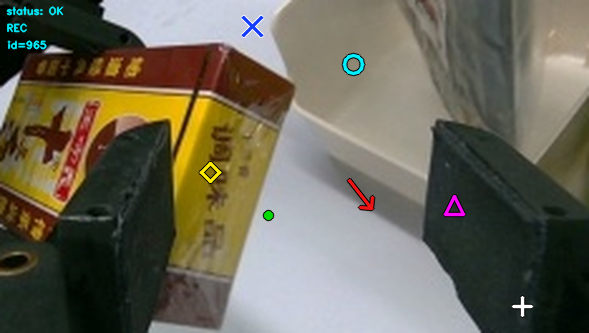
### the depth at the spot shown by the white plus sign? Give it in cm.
Roughly 7.5 cm.

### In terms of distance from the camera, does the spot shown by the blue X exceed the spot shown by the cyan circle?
yes

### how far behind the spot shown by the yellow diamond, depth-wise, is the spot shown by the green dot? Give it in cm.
Close to 20.9 cm.

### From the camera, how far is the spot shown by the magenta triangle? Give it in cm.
Close to 9.1 cm.

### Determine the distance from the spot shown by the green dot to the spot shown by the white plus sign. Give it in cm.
My estimate is 25.4 cm.

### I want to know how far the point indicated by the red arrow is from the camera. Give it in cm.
It's 30.5 cm away.

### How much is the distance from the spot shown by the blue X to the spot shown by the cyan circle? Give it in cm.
Roughly 13.5 cm in a straight line.

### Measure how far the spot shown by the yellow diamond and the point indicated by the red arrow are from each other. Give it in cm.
approx 20.0 cm

